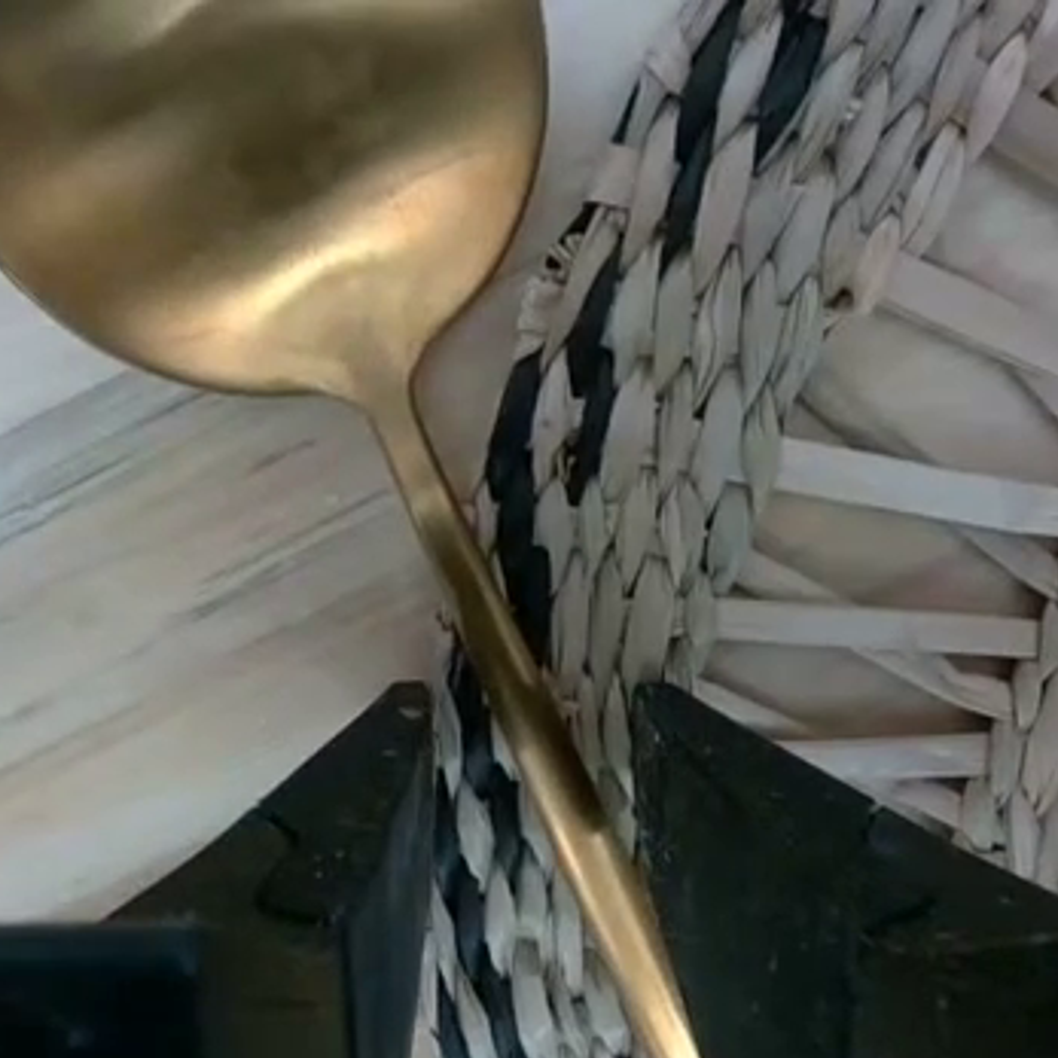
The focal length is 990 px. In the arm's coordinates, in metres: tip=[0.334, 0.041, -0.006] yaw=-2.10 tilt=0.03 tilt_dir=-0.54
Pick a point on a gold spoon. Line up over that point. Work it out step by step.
Gold spoon: at (236, 169)
Where the gripper would land: (536, 730)
Error right in the picture ≈ -0.028 m
Error up in the picture ≈ 0.058 m
Picture right, in the arm's axes = (cos(yaw), sin(yaw)) = (cos(-2.10), sin(-2.10)) = (-0.505, -0.863)
Picture up, in the arm's axes = (-sin(yaw), cos(yaw)) = (0.863, -0.505)
Move = error right × picture right + error up × picture up = -0.028 × (-0.505, -0.863) + 0.058 × (0.863, -0.505) = (0.064, -0.005) m
New position = tip + move = (0.334, 0.041) + (0.064, -0.005) = (0.398, 0.036) m
Length of the move = √(0.064² + (-0.005)²) = 0.064 m
Lined up to begin with (within 0.02 m)? 0.064 ≥ 0.02, so no
